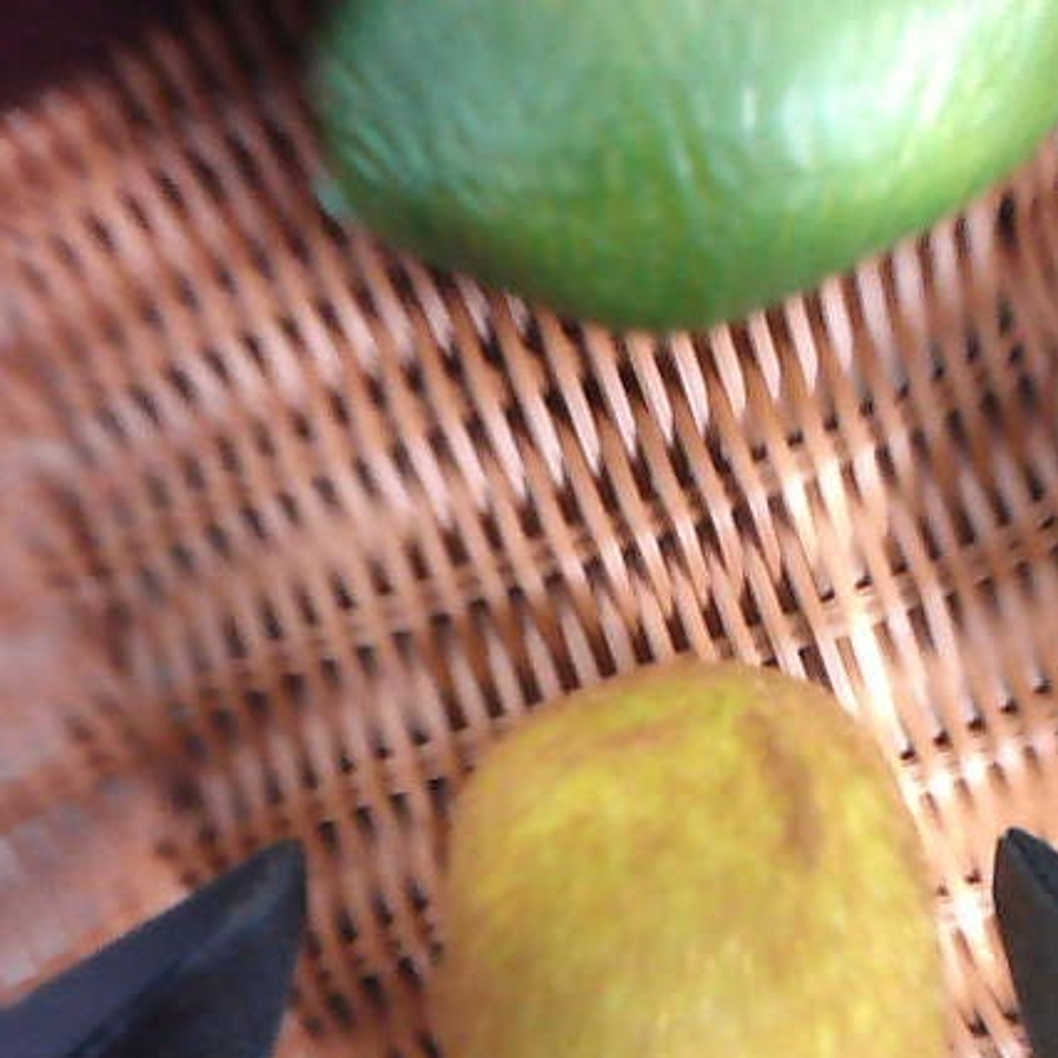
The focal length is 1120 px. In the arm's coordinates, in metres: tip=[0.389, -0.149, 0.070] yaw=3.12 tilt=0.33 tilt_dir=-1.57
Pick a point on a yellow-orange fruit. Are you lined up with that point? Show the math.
Yellow-orange fruit: at (686, 932)
Going straight down, the gripper lands at: (663, 868)
Gap right in the picture: about 0.002 m
Gap up in the picture: about -0.002 m
Picture right, in the arm's axes = (cos(yaw), sin(yaw)) = (cos(3.12), sin(3.12)) = (-1.000, 0.022)
Picture up, in the arm's axes = (-sin(yaw), cos(yaw)) = (-0.022, -1.000)
Move = gap right * picture right + gap up * picture up = 0.002 * (-1.000, 0.022) + (-0.002) * (-0.022, -1.000) = (-0.002, 0.002) m
Goal = tip + move = (0.389, -0.149) + (-0.002, 0.002) = (0.387, -0.147) m
Length of the move = sqrt((-0.002)^2 + 0.002^2) = 0.003 m
Lined up (within 0.02 m)? 0.003 < 0.02, so yes
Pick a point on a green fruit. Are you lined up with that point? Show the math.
Green fruit: at (699, 137)
Going straight down, the gripper lands at: (663, 868)
Gap right in the picture: about 0.003 m
Gap up in the picture: about 0.072 m
Picture right, in the arm's axes = (cos(yaw), sin(yaw)) = (cos(3.12), sin(3.12)) = (-1.000, 0.022)
Picture up, in the arm's axes = (-sin(yaw), cos(yaw)) = (-0.022, -1.000)
Move = gap right * picture right + gap up * picture up = 0.003 * (-1.000, 0.022) + 0.072 * (-0.022, -1.000) = (-0.005, -0.072) m
Goal = tip + move = (0.389, -0.149) + (-0.005, -0.072) = (0.384, -0.221) m
Length of the move = sqrt((-0.005)^2 + (-0.072)^2) = 0.072 m
Lined up (within 0.02 m)? 0.072 >= 0.02, so no
